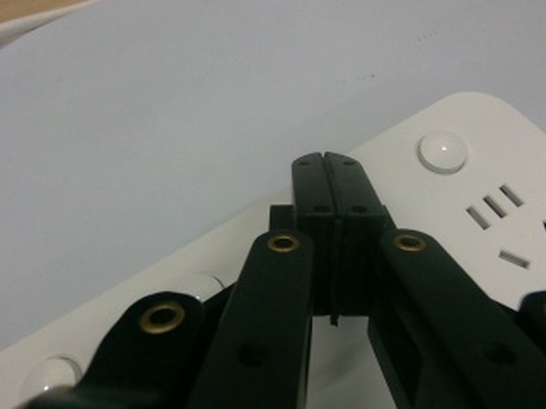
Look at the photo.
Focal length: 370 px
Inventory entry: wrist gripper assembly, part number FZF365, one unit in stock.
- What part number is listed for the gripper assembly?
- The part number listed is FZF365.
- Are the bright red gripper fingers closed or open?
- The fingers are closed, but they are black, not red.
- What depth does the camera see the white power strip at pixel (500, 181) at in centimetres? Tell me briefly.
- That's 10.9 centimetres.
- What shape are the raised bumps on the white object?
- Round and domed
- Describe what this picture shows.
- A gripper with its fingertips together is held over a long white object with slots and raised bumps, which lies on a pale surface.
